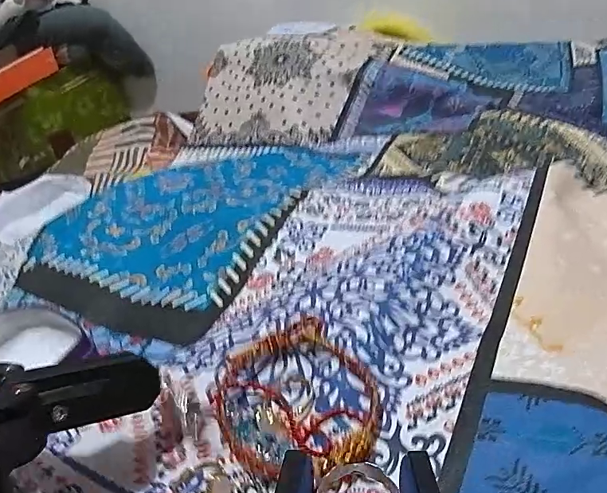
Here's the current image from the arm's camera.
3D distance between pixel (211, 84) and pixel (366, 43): 23.1 centimetres
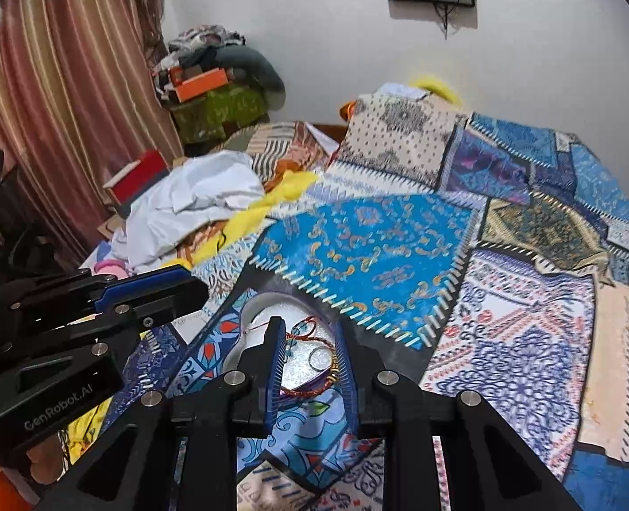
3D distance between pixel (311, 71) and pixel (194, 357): 155.6 centimetres
